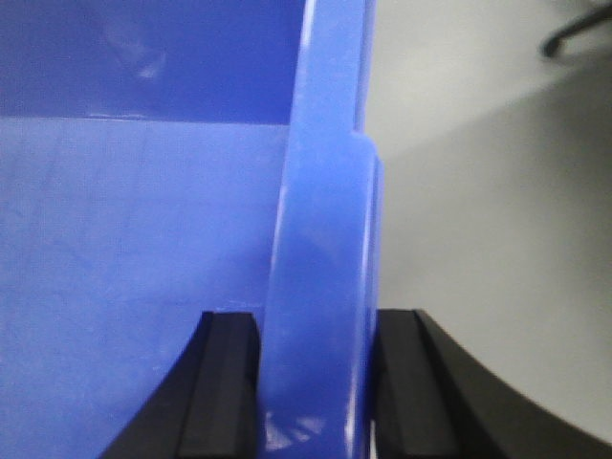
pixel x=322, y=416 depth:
3.7 inches
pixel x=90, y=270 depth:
11.2 inches
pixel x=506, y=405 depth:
2.9 inches
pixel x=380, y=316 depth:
4.2 inches
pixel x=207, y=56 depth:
10.0 inches
